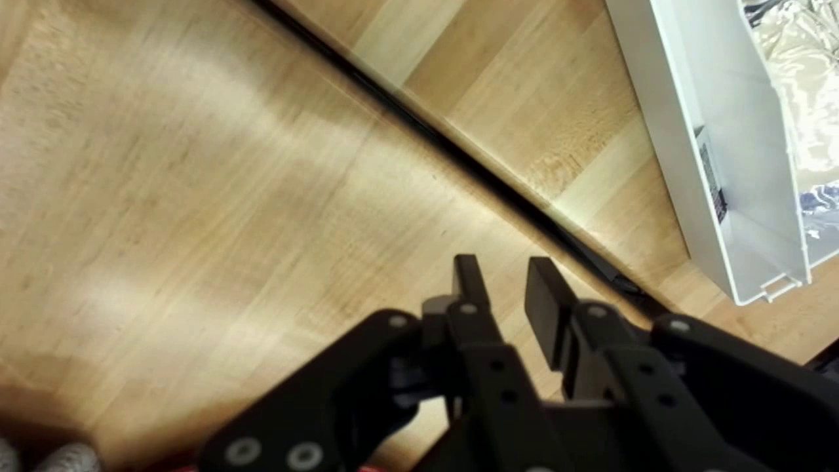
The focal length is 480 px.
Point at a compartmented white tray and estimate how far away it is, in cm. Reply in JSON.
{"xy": [706, 90], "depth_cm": 23.2}
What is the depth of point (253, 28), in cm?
19.4
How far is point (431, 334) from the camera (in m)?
0.124
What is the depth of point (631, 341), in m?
0.112
